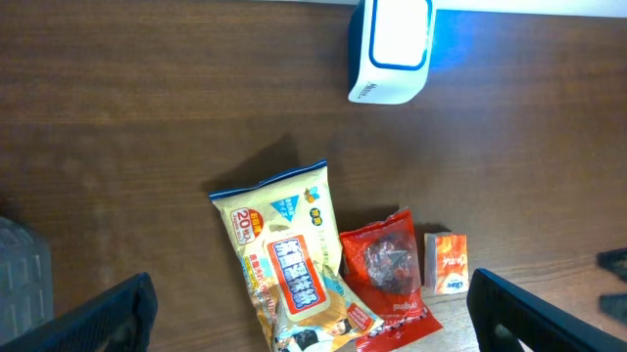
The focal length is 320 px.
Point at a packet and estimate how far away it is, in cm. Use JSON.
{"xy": [314, 316], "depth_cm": 34.0}
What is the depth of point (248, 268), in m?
0.35
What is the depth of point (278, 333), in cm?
33.6
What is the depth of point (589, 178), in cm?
52.1
